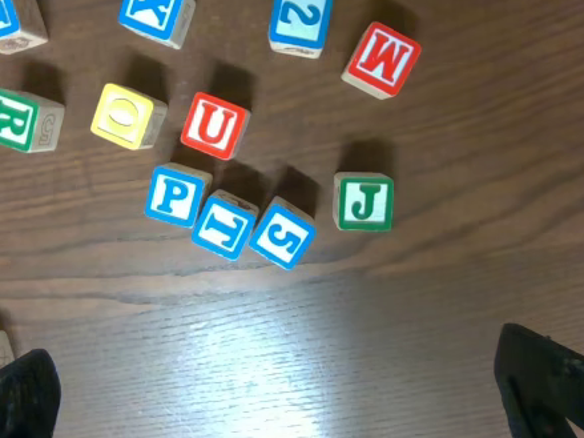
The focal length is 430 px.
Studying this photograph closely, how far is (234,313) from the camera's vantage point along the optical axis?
0.960 ft

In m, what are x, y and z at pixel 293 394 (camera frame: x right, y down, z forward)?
(0.000, 0.123, 0.305)

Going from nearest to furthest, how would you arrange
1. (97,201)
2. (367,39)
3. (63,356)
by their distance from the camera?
(367,39)
(97,201)
(63,356)

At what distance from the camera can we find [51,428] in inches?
3.54

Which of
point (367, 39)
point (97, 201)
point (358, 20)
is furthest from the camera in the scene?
point (97, 201)

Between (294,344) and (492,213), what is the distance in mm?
154

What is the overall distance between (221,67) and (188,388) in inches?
8.66

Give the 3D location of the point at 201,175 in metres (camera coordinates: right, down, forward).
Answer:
(-0.055, -0.026, 0.257)

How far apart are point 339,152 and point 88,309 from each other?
202 millimetres

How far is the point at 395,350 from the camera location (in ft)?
0.98

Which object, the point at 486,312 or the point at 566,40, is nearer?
the point at 566,40

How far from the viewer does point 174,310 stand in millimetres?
292

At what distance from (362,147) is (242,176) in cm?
7.7

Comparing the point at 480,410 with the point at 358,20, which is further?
the point at 480,410

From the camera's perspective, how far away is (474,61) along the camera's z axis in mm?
261

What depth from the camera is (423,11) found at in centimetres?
25.5

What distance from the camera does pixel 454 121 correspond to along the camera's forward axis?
0.27 meters

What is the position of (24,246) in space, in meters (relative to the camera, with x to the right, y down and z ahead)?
(-0.183, 0.019, 0.283)

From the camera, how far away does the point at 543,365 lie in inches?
3.24

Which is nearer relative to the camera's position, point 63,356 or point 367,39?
point 367,39

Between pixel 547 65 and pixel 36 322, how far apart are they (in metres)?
0.37

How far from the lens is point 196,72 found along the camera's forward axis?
0.26 metres

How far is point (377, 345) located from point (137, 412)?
179 millimetres
